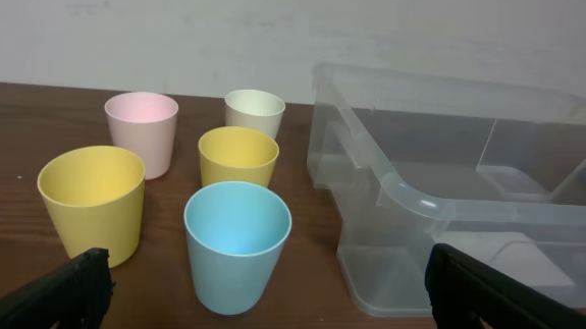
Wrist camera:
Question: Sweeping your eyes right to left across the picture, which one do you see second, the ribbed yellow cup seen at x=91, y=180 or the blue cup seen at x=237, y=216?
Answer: the ribbed yellow cup

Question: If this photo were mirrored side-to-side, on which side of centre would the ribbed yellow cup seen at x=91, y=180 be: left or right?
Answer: right

